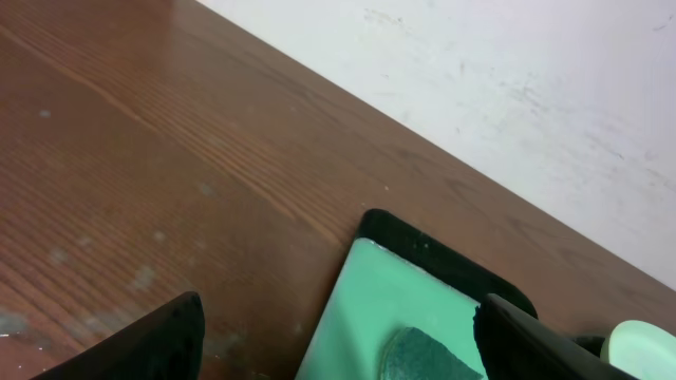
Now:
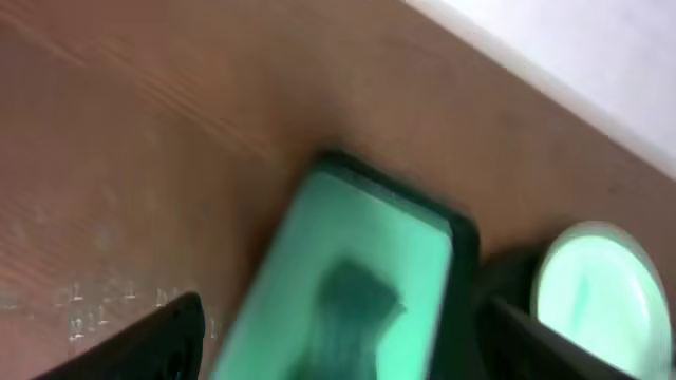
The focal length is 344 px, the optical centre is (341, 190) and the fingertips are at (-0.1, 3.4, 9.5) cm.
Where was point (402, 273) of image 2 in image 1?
[459, 345]
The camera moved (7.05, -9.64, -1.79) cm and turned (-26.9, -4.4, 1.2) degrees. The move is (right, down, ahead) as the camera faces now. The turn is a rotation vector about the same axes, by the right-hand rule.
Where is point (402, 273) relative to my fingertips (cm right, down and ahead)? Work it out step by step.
In image 1: (459, 345)
Lens distortion: small
Corrected for the turn = (459, 345) rotated by (26.9, 4.4, -1.2) degrees = (479, 173)
Disparity in y = 173 − 273 = -100 px
Pixels from centre = 173 − 190 = -17 px
Depth = (focal length × move down − pixels from centre × move ahead) ÷ disparity = (344 × (-9.64) − (-17) × (-1.79)) ÷ (-100) = (-3316.16 − 30.43) ÷ (-100) = -3346.59 ÷ (-100) = 33.5 cm
Right of the camera = (x − centre x) × depth ÷ focal length = (402 − 341) × 33.5 ÷ 344 = 5.9 cm
Down from the camera = (y − centre y) × depth ÷ focal length = (273 − 190) × 33.5 ÷ 344 = 8.1 cm
From the fingertips = (right, down, depth) − fingertips = (5.9, 8.1, 33.5) − (-0.1, 3.4, 9.5) = (6.0, 4.7, 24.0) cm
Between the fingers? no
